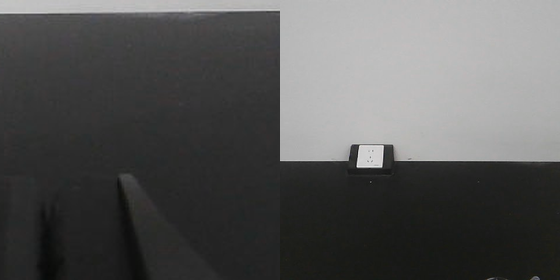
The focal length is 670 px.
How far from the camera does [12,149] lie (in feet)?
1.731

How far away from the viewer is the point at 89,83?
64.3 centimetres

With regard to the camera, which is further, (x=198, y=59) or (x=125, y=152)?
(x=198, y=59)

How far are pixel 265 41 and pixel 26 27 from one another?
269mm

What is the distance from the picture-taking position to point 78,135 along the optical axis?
0.553 metres

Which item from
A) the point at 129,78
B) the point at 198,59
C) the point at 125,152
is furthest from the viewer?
the point at 198,59

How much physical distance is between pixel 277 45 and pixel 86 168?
1.091ft

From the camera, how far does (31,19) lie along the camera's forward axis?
2.635ft

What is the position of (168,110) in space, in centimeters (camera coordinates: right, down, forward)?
(2.5, -2.6, 60.3)

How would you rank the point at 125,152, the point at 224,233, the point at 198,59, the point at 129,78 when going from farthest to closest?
the point at 198,59 > the point at 129,78 > the point at 125,152 > the point at 224,233

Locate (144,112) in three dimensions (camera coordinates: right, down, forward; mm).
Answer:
(4, -24, 595)

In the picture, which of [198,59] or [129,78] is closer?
[129,78]

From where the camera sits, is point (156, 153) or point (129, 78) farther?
point (129, 78)

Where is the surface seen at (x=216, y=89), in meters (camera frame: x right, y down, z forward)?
(0.071, -0.048, 0.644)

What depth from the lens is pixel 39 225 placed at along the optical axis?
100mm

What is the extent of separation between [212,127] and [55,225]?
48.3cm

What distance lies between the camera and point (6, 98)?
23.85 inches

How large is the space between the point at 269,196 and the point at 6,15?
44.4 centimetres

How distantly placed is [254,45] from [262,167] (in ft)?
0.840

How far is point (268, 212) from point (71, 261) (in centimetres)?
39.6

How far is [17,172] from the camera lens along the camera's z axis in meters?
0.499

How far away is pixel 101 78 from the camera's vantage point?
0.654 meters

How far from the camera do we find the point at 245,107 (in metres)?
0.616
